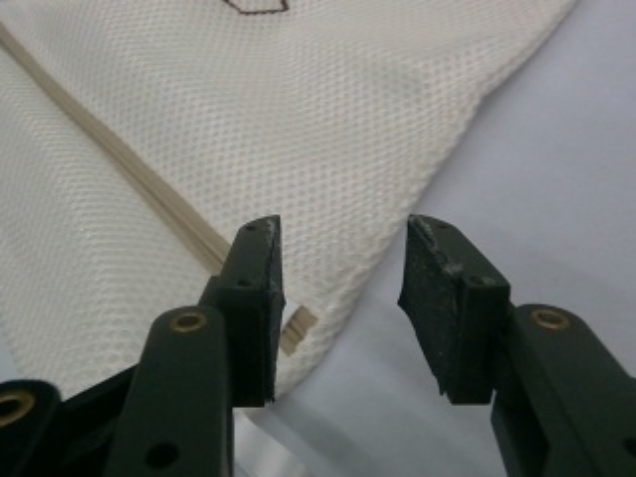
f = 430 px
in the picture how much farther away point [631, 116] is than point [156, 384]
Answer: 3.7 inches
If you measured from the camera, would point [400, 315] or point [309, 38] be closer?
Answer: point [400, 315]
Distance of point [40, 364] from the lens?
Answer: 6.2 inches
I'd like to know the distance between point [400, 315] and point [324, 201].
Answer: 2.0 inches
